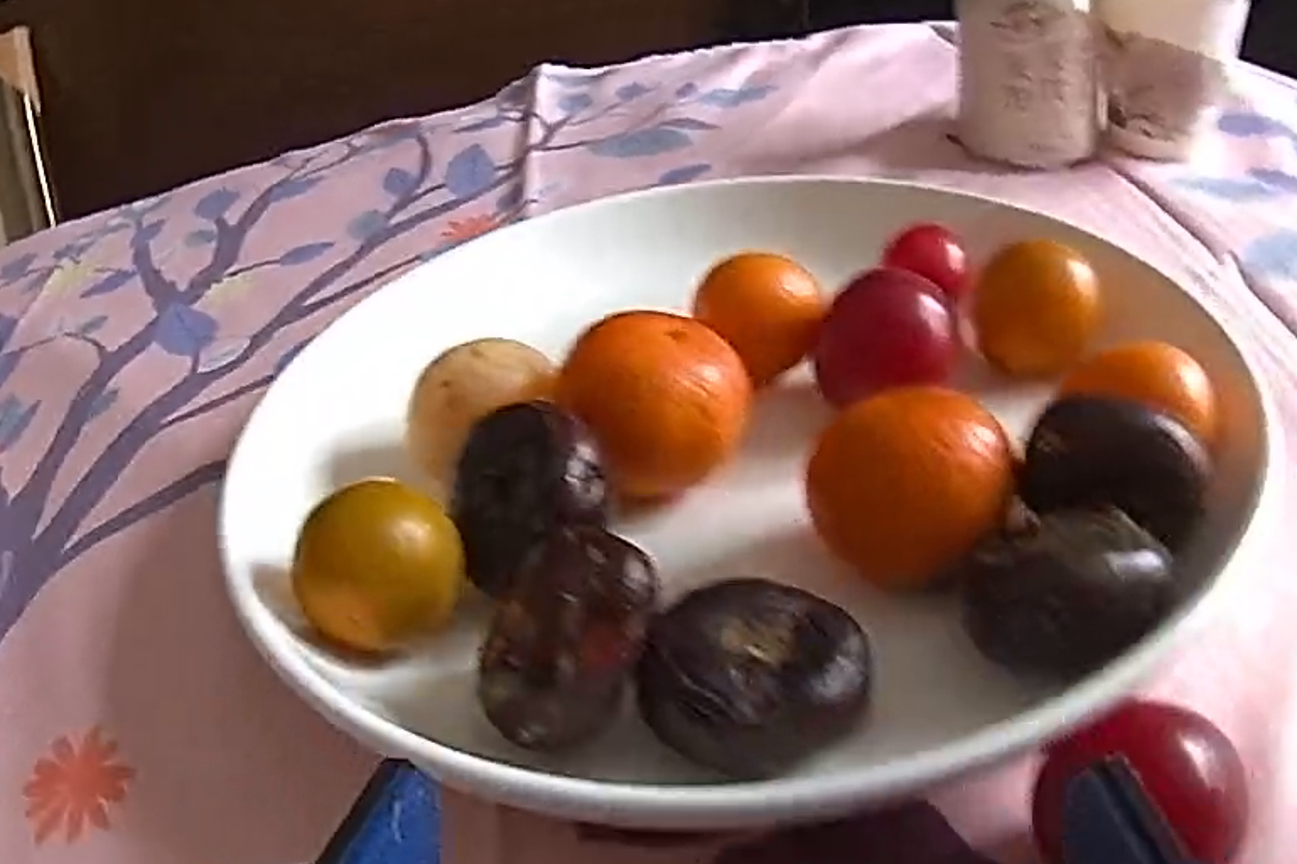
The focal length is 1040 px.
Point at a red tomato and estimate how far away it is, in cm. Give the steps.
Position in the image: (893, 333)
Edges: (815, 349), (955, 316)
Apparent size = √((955 − 815)² + (349 − 316)²) = 144 px
Real size ≈ 3.7 cm
Distance = focal length × real size / apparent size = 1040 × 3.7 / 144 = 26.7 cm
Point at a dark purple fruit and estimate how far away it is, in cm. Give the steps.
Position in the image: (751, 677)
Edges: (646, 643), (862, 715)
Apparent size = √((862 − 646)² + (715 − 643)²) = 228 px
Real size ≈ 4.0 cm
Distance = focal length × real size / apparent size = 1040 × 4.0 / 228 = 18.2 cm
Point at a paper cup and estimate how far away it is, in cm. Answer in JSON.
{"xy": [1173, 21], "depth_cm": 37.8}
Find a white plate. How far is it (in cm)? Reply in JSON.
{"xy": [724, 220], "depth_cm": 34.3}
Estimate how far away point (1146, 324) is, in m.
0.271
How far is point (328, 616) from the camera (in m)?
0.198
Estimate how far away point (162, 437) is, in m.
0.308
